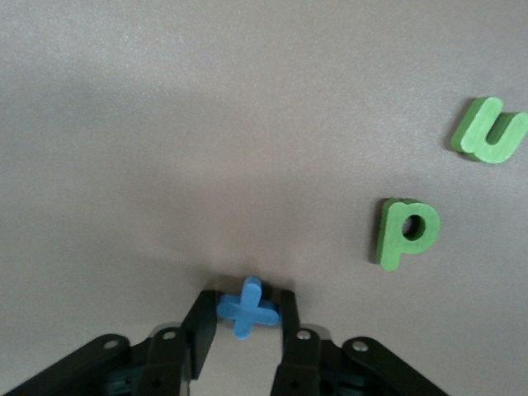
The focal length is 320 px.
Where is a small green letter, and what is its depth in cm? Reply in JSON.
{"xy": [394, 242], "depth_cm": 14.1}
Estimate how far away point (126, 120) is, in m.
0.137
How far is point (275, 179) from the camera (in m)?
0.143
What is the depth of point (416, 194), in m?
0.145
